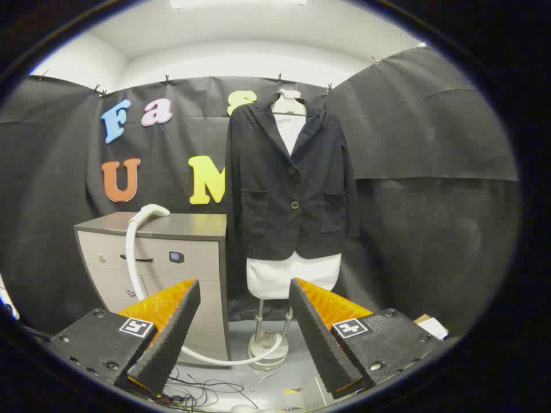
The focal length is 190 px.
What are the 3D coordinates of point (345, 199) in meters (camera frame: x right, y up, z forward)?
(0.253, 0.028, 0.636)

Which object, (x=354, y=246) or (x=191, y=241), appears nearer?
(x=191, y=241)

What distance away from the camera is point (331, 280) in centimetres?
64.1

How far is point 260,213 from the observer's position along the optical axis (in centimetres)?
58.1

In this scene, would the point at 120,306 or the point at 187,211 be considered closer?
the point at 120,306

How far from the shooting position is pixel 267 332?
0.861 m

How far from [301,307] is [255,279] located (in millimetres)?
515

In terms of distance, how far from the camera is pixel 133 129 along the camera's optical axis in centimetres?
80.4

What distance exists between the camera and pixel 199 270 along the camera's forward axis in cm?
45.9

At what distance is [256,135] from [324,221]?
1.303 ft

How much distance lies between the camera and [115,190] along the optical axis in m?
0.822

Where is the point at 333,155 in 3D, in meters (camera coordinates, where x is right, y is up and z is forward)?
(0.215, 0.209, 0.625)

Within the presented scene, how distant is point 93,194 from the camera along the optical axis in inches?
29.26

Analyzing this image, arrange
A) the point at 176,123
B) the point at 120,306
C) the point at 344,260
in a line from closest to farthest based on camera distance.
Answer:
1. the point at 120,306
2. the point at 176,123
3. the point at 344,260

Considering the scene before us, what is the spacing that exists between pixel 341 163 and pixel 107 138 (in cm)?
136.8

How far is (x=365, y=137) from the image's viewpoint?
2.818 ft

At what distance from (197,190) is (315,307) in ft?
3.294

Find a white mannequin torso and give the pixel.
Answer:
[292, 275]
